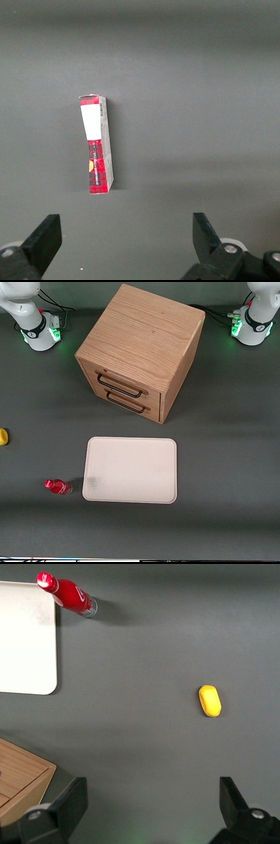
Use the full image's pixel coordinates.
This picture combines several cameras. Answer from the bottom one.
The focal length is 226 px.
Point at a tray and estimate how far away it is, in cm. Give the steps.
Location: (10, 645)
Opposite edges: (16, 582), (16, 692)
Span in pixels = 692 - 582 = 110 px
True span: about 27.0 cm
Depth = focal length * true span / span in pixels = 226 * 27.0 / 110 = 55.5 cm
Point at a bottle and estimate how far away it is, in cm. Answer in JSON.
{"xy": [67, 596], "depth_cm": 42.0}
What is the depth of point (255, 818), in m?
0.091
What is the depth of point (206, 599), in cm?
54.0
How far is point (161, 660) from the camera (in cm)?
56.8
